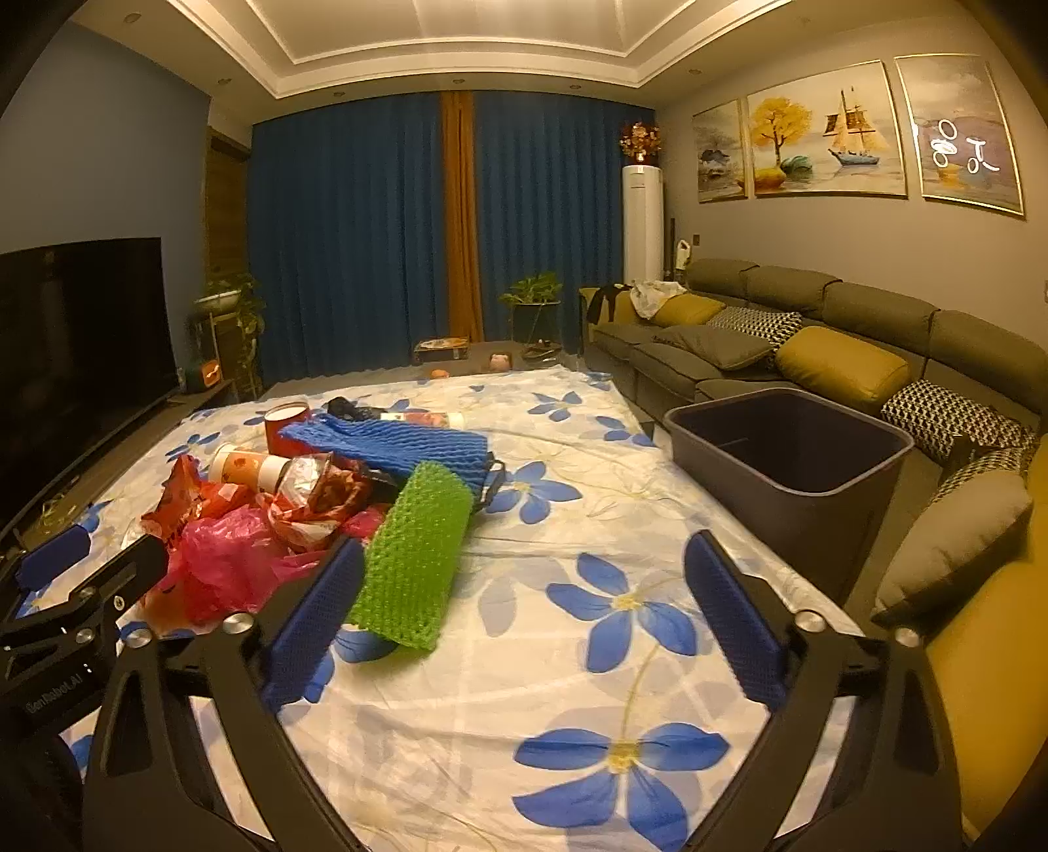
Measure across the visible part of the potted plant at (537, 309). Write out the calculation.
Physical size ≈ 19.9 cm
Endpoints: (509, 318), (559, 303)
Size in the image = √((559 - 509)² + (318 - 303)²) = 52 px
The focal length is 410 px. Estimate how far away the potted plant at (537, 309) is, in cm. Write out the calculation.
Distance from the camera = focal length × physical size / size in the image = 410 × 19.9 / 52 = 156.9 cm
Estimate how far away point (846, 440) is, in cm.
37.6
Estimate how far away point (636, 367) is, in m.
2.142
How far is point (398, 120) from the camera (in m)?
2.547
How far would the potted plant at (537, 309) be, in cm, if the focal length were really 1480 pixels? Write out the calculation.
Distance from the camera = focal length × physical size / size in the image = 1480 × 19.9 / 52 = 566.4 cm
